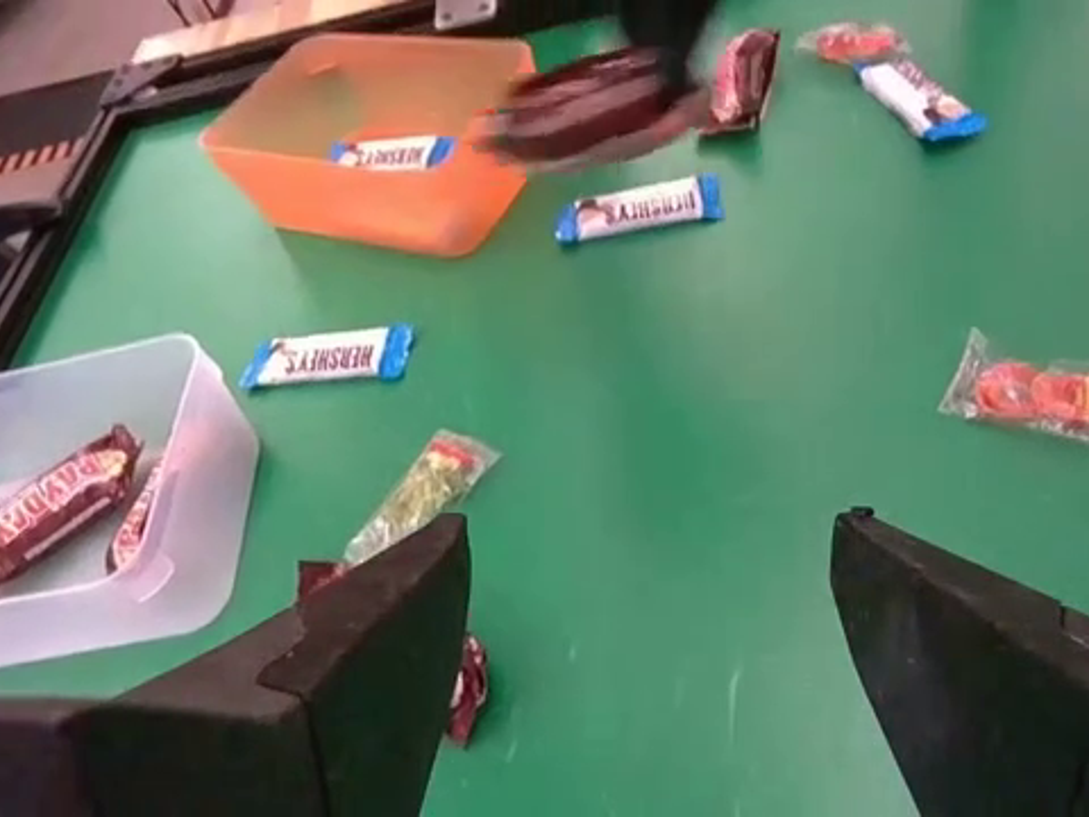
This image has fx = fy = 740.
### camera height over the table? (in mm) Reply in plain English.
The camera is 277 mm above the table.

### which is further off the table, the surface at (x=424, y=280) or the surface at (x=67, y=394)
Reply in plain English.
The one that's higher is the surface at (x=67, y=394).

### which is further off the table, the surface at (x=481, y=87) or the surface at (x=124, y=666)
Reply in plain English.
The one that's higher is the surface at (x=481, y=87).

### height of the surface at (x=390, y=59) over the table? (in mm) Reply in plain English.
Measured up from the table, the surface at (x=390, y=59) is at 52 mm.

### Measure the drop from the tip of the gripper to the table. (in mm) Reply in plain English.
The tool tip's height over the table is 176 mm.

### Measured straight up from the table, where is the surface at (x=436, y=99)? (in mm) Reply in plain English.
Relative to the table, the height of the surface at (x=436, y=99) is 29 mm.

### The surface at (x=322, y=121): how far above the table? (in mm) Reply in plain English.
Measured up from the table, the surface at (x=322, y=121) is at 21 mm.

